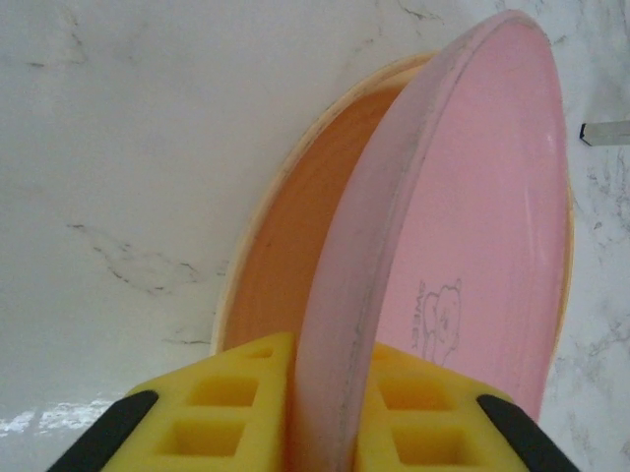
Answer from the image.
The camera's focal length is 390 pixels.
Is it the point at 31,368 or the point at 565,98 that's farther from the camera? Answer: The point at 565,98.
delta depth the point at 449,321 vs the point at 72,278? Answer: Approximately 7.0 cm.
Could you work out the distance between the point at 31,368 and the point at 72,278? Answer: Approximately 2.4 cm.
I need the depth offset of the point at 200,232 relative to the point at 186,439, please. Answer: Approximately 5.4 cm.
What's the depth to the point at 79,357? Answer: Approximately 10.0 cm.
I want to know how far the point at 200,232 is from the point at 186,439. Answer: Approximately 6.4 cm.
